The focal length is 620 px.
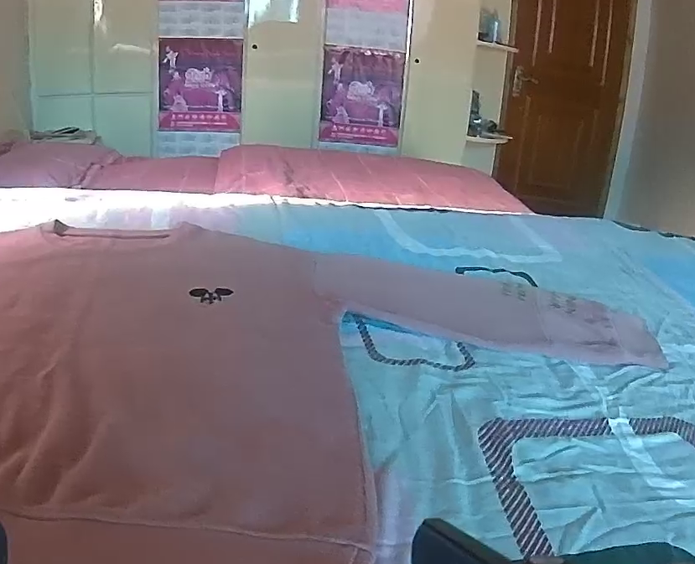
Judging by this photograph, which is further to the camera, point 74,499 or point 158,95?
point 158,95

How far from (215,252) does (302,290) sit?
0.135m

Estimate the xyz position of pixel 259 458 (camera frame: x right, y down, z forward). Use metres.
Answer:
(-0.058, 0.117, 0.405)

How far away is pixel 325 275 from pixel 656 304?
435 millimetres

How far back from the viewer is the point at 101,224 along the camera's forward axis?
0.799 m

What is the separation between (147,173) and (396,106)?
1.393 metres

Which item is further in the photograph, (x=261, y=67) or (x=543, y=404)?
(x=261, y=67)

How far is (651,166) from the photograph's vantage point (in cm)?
340.1

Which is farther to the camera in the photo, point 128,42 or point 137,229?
point 128,42

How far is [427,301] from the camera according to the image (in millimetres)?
664

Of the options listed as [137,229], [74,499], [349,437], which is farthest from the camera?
[137,229]

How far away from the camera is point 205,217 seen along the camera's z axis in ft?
2.804

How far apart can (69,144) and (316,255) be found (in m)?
2.152

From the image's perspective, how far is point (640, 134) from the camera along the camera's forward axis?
3.483m

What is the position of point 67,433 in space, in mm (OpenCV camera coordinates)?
(-194, 103, 398)

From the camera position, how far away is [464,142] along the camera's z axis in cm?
316.2

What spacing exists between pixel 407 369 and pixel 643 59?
3627 mm

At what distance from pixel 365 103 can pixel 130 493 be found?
2.858 metres

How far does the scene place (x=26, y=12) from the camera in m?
2.495

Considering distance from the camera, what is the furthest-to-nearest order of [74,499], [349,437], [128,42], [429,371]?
[128,42] → [429,371] → [349,437] → [74,499]

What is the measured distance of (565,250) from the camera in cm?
88.2

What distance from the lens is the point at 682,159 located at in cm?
313.9

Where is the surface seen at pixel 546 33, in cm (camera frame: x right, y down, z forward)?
(115.6, -142.0, 325.9)
